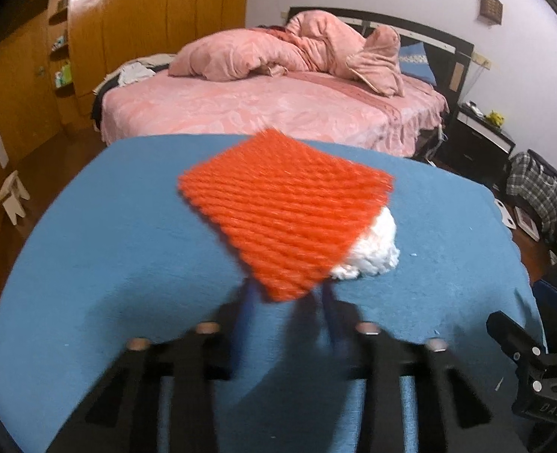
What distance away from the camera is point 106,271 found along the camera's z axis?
5.31 inches

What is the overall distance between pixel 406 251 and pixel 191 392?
168mm

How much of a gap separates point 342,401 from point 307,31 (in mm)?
1261

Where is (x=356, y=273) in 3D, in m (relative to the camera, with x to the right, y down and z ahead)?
(0.046, 0.028, 0.129)

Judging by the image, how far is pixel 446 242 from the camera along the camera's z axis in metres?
0.168

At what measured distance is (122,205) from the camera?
182mm

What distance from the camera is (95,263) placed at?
138 millimetres

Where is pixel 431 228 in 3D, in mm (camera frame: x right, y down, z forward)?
(140, 1, 179)

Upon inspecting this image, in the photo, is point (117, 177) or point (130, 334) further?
point (117, 177)

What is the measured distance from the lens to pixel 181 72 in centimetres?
76.6

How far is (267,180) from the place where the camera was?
15.1 centimetres

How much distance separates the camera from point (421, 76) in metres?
1.170

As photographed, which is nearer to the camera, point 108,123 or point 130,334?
point 130,334

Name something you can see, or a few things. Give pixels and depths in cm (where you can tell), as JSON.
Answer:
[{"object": "blue tablecloth", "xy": [117, 265], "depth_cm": 13.9}, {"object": "orange foam net", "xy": [282, 208]}, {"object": "crumpled white tissue wad", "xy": [373, 250], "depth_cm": 12.2}]

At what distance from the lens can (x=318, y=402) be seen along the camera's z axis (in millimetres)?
91

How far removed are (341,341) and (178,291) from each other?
104mm

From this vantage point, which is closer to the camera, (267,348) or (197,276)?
(267,348)

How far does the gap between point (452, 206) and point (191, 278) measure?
0.264 m
